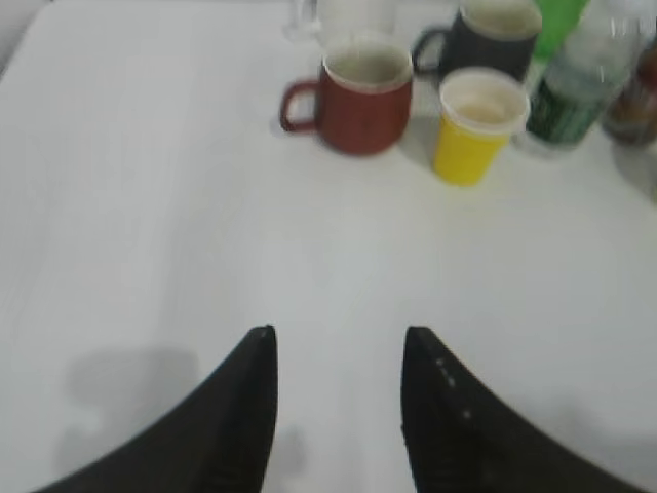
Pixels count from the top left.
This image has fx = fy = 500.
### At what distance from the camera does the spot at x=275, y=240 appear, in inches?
16.3

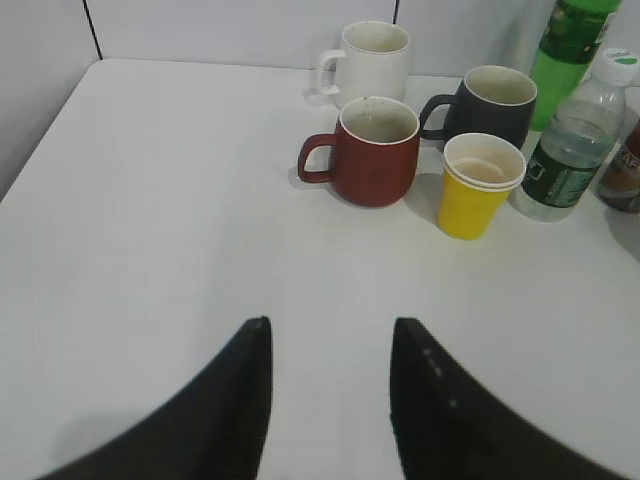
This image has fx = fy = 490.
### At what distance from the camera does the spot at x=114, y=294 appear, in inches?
16.1

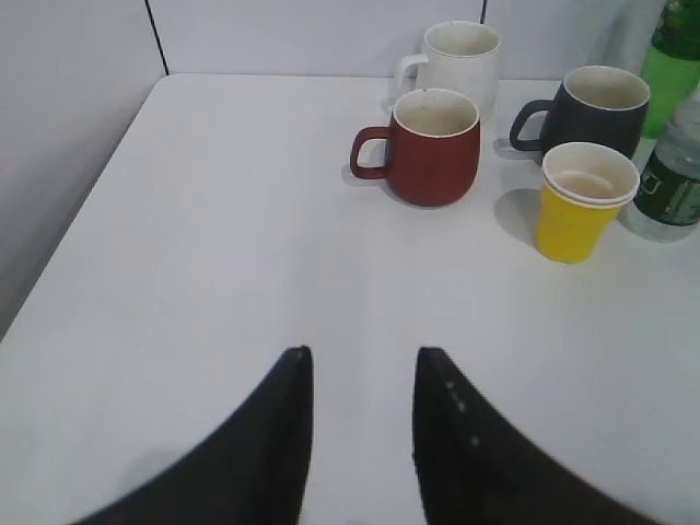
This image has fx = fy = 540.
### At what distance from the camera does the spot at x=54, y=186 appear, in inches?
22.2

